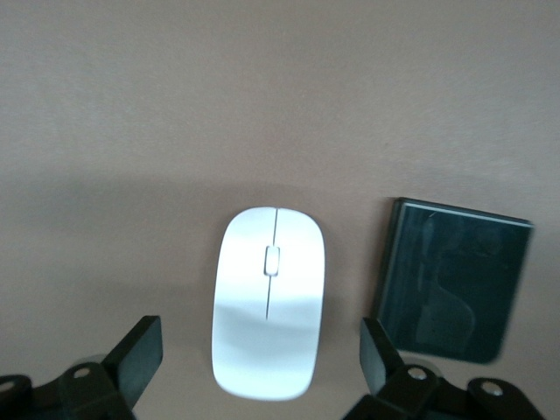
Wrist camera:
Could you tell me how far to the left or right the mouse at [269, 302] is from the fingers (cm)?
0.3 to the right
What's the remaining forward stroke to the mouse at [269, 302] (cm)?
1.3
